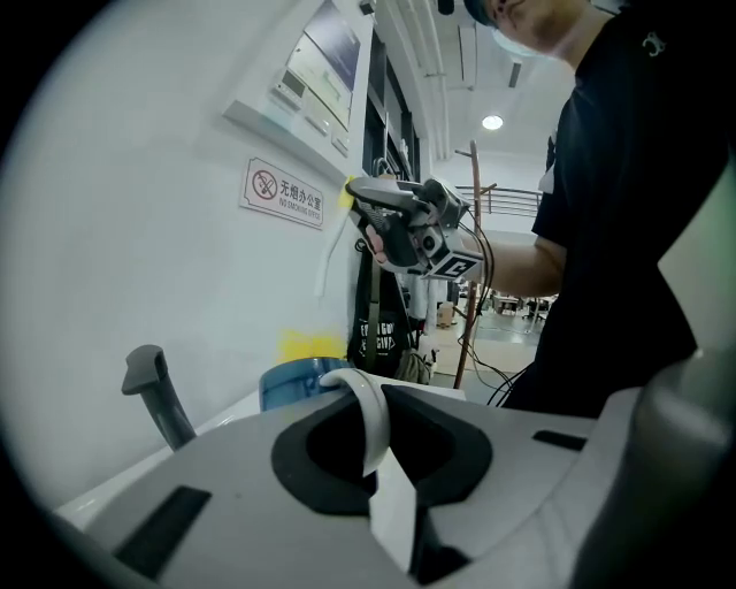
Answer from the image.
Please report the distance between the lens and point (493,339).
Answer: 277.7cm
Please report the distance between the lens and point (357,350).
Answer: 58.4cm
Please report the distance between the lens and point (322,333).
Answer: 52.1cm
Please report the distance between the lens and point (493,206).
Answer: 393.0cm
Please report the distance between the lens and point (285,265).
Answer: 38.3cm
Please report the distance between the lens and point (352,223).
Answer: 59.0cm
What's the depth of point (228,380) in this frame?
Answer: 25.3cm
